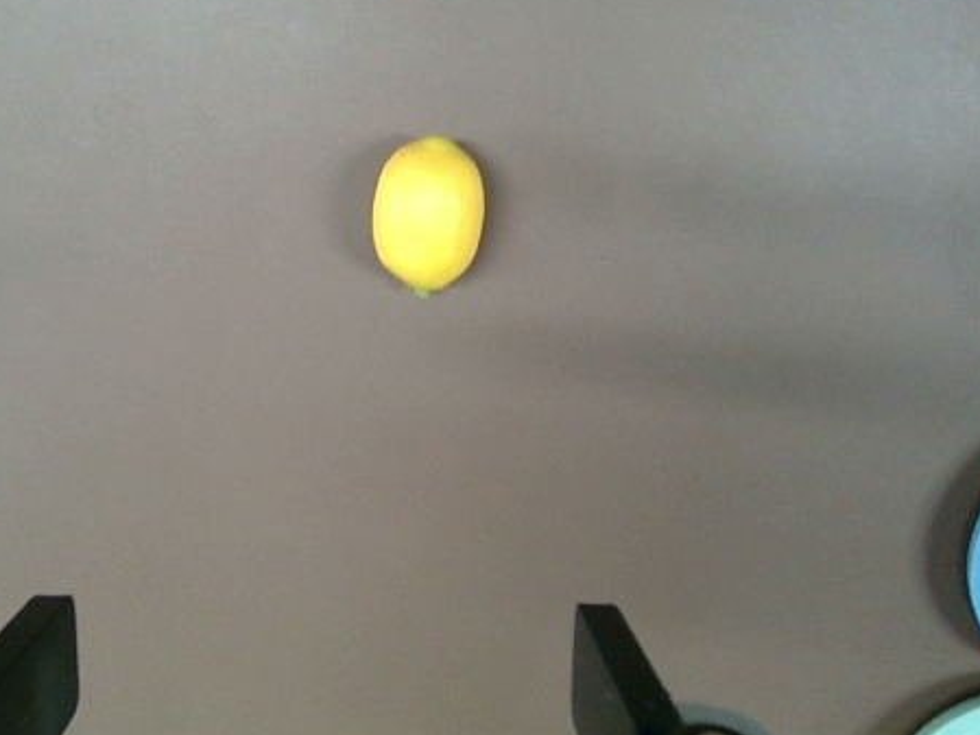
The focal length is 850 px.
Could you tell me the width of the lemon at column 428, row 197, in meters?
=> about 0.059 m
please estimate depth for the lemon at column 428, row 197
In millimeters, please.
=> about 455 mm
